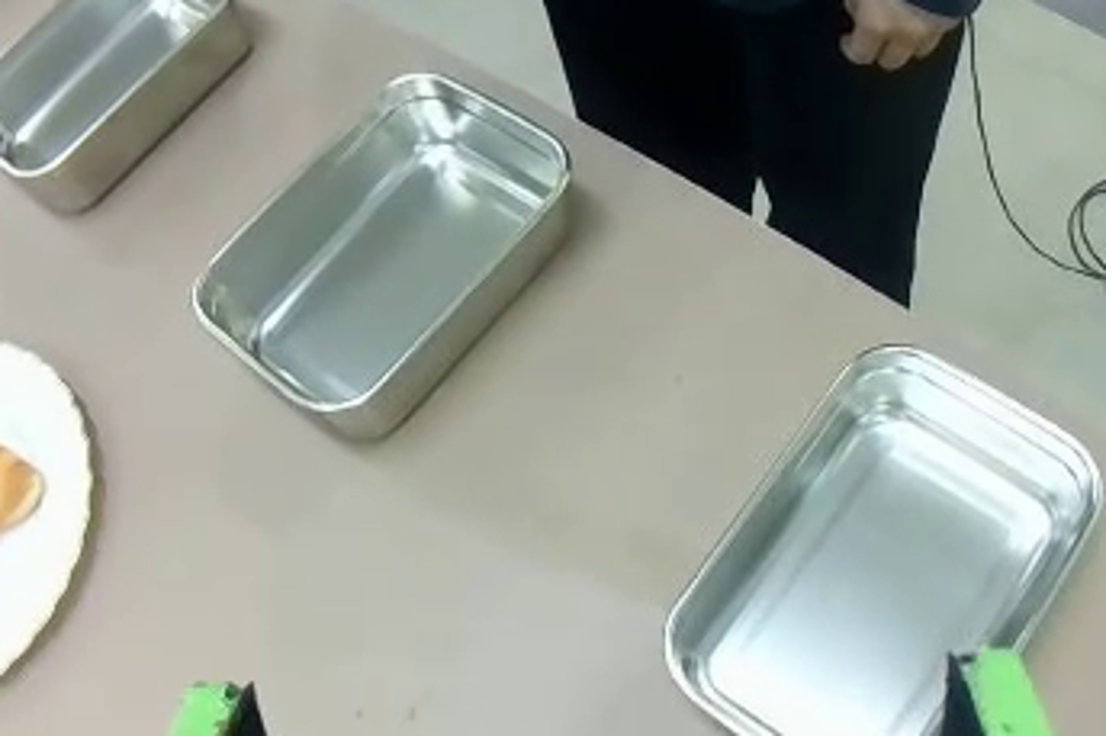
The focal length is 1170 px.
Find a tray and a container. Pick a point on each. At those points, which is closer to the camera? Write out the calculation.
Tray: pixel (380, 265), depth ≈ 62.5 cm
Container: pixel (143, 20), depth ≈ 72.2 cm
Compare the depths: 62.5 < 72.2
Closer to the camera: tray
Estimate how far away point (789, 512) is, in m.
0.523
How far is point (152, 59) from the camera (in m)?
0.711
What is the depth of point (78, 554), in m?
0.582
